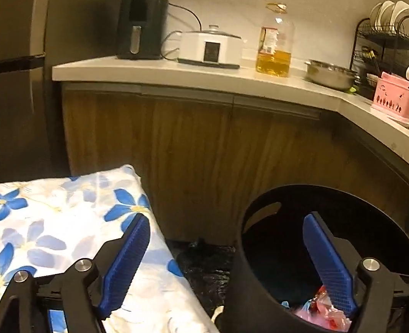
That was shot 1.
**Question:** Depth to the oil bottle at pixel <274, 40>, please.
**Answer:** Depth: 0.873 metres.

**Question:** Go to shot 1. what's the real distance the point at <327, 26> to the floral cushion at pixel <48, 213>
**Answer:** About 1.407 metres, straight-line.

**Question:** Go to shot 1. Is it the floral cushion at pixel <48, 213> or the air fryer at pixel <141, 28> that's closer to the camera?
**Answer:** The floral cushion, it seems.

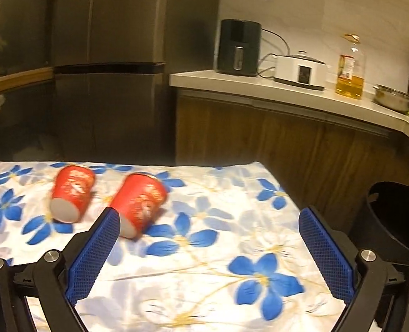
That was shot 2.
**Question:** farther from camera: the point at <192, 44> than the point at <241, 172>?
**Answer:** yes

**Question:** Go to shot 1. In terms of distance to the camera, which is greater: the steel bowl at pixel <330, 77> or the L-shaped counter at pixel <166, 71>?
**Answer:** The steel bowl, it's more distant.

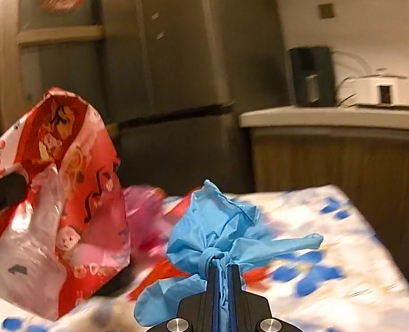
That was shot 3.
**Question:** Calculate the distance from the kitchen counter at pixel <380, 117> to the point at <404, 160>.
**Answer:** I'd say 0.162 metres.

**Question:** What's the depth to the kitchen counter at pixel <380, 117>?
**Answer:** Around 0.717 metres.

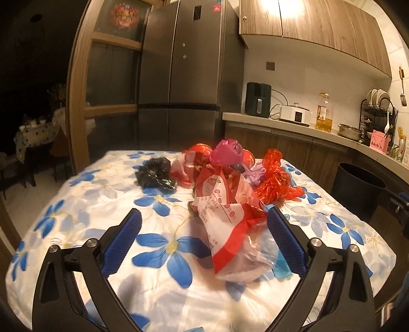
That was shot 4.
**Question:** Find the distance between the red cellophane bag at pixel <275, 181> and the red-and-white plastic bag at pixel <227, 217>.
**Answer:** approx 0.174 metres

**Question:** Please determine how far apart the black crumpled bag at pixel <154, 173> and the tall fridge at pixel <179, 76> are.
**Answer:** That's roughly 0.906 metres.

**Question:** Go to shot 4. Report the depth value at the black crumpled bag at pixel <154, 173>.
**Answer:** Maybe 0.308 metres.

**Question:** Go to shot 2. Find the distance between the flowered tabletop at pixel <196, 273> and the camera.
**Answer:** Around 0.242 metres.

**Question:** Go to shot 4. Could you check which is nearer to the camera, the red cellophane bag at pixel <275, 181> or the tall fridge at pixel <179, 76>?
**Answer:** The red cellophane bag sits closer.

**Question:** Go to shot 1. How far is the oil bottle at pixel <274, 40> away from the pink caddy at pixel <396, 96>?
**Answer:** Roughly 0.552 metres.

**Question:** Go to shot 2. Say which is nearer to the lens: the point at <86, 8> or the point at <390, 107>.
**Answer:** The point at <86, 8> is nearer.

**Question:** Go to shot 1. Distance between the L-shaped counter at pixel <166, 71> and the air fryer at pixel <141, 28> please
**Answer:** They're about 0.391 metres apart.

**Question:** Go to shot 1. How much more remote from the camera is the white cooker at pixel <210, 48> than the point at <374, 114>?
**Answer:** The white cooker at pixel <210, 48> sits 0.358 metres further back.

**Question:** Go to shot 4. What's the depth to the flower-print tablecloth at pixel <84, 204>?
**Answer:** Looks like 0.220 metres.

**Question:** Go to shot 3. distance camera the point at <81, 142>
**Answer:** I'd say 0.169 metres.

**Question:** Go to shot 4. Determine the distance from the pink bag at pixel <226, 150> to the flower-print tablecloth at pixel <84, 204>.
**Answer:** I get 0.284 metres.

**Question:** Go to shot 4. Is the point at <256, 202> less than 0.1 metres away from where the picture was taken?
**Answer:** no

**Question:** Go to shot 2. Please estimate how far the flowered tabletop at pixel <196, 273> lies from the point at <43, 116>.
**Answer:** That's roughly 1.323 metres.

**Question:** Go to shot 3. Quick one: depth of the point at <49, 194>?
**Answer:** The depth is 0.148 metres.

